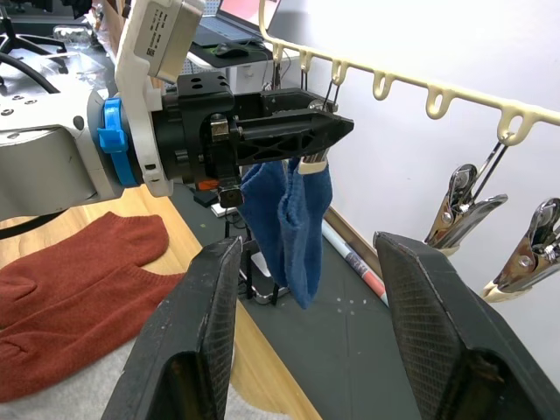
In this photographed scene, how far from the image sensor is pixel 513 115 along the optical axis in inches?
6.69

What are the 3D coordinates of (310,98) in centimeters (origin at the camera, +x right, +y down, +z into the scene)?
(1.8, -7.1, 22.4)

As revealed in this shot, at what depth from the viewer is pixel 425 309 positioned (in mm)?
70

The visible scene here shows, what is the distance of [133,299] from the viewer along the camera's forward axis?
0.333 m

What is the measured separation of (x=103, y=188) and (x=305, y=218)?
0.156 meters

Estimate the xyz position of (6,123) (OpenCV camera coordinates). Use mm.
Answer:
(-127, -38, 154)

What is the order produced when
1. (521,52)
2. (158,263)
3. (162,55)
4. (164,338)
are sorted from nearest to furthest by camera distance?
(164,338) → (162,55) → (158,263) → (521,52)

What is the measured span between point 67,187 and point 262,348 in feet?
0.750

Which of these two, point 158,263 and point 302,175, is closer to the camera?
point 302,175

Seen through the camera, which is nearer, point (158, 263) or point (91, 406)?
point (91, 406)

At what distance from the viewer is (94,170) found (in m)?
0.176

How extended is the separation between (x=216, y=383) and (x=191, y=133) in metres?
0.140

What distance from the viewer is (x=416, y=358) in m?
0.075

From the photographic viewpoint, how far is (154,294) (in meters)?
0.336

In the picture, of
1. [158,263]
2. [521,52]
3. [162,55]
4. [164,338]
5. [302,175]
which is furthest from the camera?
[521,52]

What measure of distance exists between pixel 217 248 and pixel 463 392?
2.41 inches

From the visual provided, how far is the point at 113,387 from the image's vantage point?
273 mm

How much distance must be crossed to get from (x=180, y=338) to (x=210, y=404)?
1.6 cm

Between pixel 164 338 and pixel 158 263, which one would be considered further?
pixel 158 263

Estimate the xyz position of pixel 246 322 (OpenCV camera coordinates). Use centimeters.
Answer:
(-3.6, 11.6, 34.2)

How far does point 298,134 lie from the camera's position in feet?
0.642

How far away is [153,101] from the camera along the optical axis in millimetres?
172
